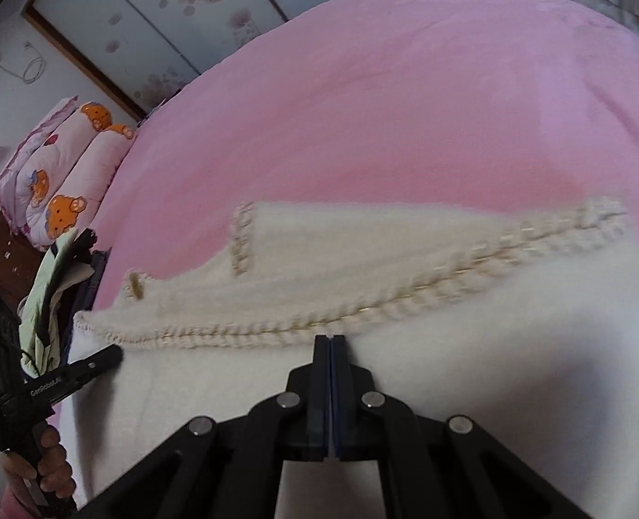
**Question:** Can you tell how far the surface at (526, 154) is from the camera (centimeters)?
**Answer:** About 12.4 cm from the camera.

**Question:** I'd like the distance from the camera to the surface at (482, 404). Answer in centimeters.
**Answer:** Roughly 8.1 cm from the viewpoint.

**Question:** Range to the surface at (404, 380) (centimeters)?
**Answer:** 10.0 cm.

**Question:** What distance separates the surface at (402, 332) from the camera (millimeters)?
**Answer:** Approximately 109 mm.

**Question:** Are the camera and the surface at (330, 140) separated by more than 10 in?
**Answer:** no

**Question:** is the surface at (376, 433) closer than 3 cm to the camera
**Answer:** no

